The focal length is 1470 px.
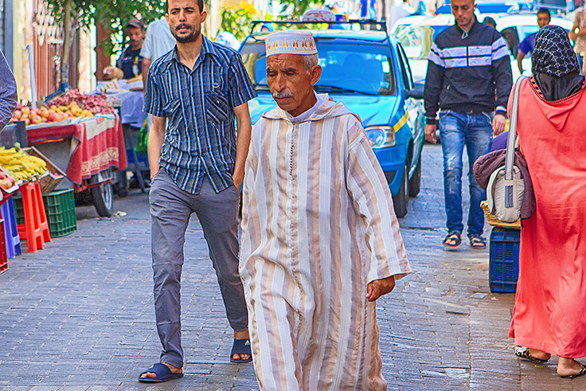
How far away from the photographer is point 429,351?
27.1 ft

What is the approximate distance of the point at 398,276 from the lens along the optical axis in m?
5.07

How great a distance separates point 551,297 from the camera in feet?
25.0

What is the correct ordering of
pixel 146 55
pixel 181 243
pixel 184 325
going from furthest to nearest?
pixel 146 55, pixel 184 325, pixel 181 243

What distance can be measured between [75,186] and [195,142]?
668 cm

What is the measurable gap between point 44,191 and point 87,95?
3.22 m

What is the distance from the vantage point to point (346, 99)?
13850 millimetres

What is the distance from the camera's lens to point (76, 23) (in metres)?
21.2

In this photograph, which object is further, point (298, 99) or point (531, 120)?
point (531, 120)

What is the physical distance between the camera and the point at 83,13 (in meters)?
19.4

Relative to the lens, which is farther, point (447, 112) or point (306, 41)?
point (447, 112)

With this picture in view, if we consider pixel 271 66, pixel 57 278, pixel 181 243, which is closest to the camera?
pixel 271 66

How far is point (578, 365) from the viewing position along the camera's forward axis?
25.2ft

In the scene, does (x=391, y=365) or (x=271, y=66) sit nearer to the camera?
(x=271, y=66)

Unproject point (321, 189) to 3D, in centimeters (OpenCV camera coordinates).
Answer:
(10, -2, 520)

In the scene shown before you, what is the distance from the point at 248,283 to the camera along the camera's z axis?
5.31 metres

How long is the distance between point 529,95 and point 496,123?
2141 mm

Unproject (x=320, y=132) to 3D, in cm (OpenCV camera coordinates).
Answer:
(10, -22, 523)

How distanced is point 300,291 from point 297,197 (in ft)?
1.09

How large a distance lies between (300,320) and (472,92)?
7.11 metres

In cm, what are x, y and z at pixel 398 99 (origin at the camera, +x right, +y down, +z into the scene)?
(100, -90, 1395)

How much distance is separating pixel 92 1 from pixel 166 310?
12290mm

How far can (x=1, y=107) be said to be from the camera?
633 cm
